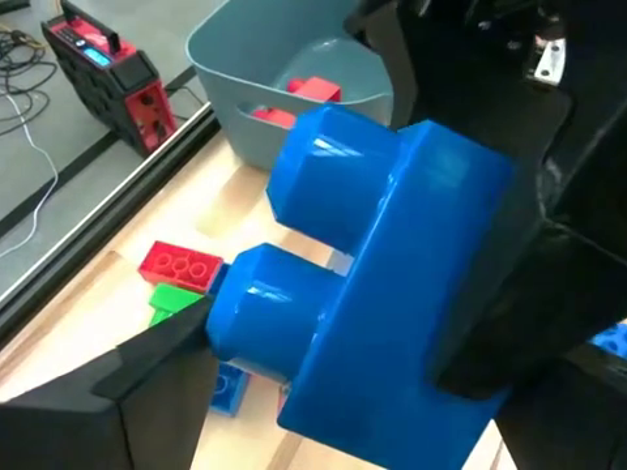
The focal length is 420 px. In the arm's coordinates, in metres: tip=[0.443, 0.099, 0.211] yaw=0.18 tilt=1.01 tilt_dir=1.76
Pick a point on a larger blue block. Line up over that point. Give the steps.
Larger blue block: at (388, 193)
Going straight down, the gripper lands at: (346, 312)
Gap right in the picture ≈ 0.005 m
Gap up in the picture ≈ -0.002 m
Picture right, in the arm's axes = (cos(yaw), sin(yaw)) = (cos(0.18), sin(0.18)) = (0.984, 0.179)
Picture up, in the arm's axes = (-sin(yaw), cos(yaw)) = (-0.179, 0.984)
Move = gap right × picture right + gap up × picture up = 0.005 × (0.984, 0.179) + (-0.002) × (-0.179, 0.984) = (0.005, -0.001) m
New position = tip + move = (0.443, 0.099) + (0.005, -0.001) = (0.448, 0.098) m
Length of the move = √(0.005² + (-0.001)²) = 0.005 m
Lined up before moving (within 0.02 m)? 0.005 < 0.02, so yes
